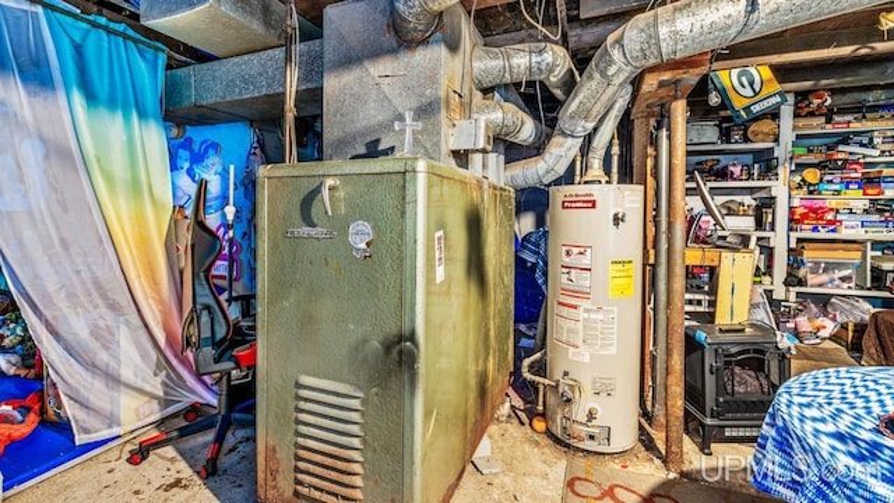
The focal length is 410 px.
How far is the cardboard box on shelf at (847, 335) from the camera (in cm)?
354.1
